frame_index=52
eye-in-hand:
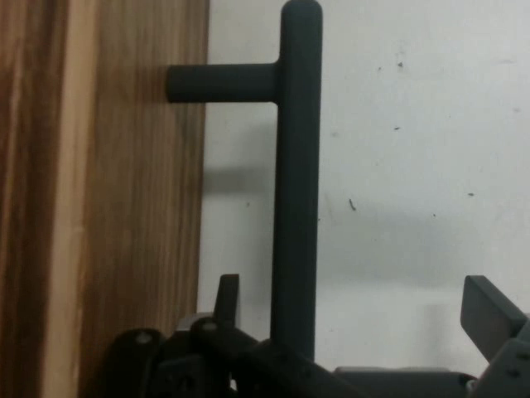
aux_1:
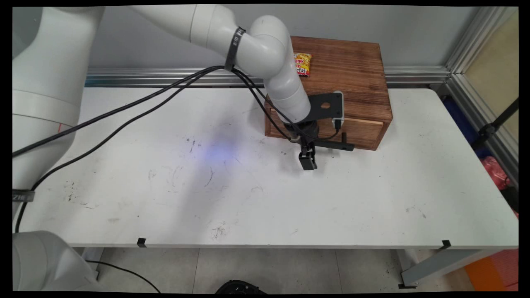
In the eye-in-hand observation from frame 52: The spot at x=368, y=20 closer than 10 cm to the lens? no
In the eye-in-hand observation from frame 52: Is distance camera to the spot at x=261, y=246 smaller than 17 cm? no
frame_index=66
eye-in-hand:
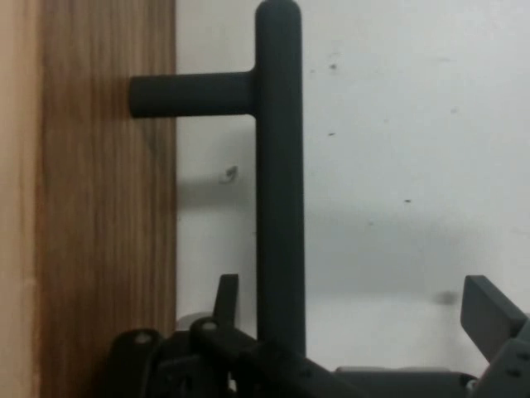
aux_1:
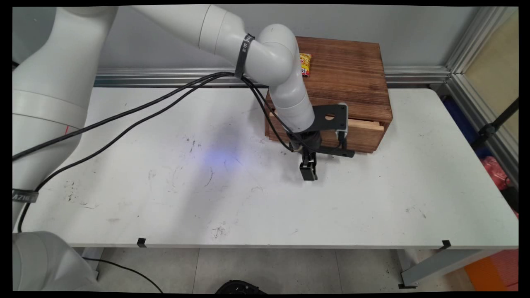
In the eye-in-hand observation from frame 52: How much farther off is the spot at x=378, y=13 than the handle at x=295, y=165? approx. 8.1 cm
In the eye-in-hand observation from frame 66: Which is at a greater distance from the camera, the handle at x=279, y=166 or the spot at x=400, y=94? the spot at x=400, y=94
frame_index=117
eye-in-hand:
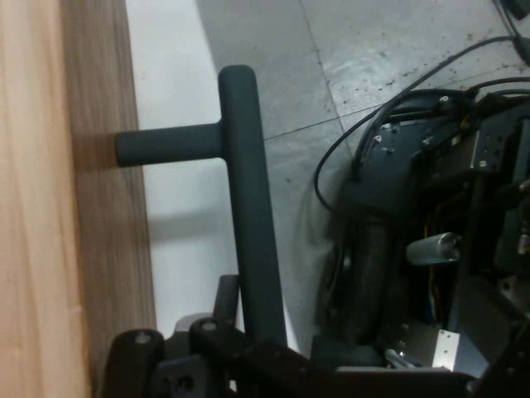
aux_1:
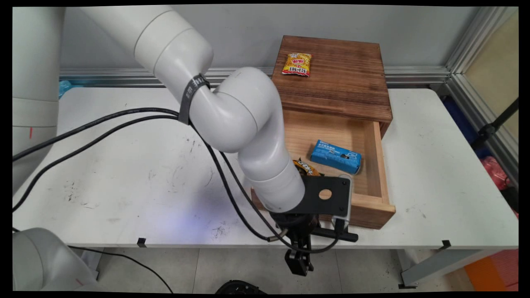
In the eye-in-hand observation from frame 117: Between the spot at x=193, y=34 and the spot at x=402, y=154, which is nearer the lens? the spot at x=193, y=34
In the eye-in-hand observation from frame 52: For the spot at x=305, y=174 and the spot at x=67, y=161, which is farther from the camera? the spot at x=305, y=174
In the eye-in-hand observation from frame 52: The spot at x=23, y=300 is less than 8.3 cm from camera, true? no
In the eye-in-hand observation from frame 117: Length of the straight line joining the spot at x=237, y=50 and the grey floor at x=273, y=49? approx. 6.3 cm
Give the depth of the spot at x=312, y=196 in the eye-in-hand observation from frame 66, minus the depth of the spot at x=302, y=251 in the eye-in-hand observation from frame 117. -60.2 cm
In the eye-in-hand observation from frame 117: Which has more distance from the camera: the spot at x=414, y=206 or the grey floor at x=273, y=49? the grey floor at x=273, y=49
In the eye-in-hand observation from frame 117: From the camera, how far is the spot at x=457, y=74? approx. 89.7 cm
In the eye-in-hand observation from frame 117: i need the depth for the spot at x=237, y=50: approx. 86.0 cm
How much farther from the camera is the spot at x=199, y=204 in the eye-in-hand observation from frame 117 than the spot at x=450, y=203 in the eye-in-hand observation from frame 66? 6.6 cm
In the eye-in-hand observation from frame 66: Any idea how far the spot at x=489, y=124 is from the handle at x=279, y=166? approx. 13.1 cm
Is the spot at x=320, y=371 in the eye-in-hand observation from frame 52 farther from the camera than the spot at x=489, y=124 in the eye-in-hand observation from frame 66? no
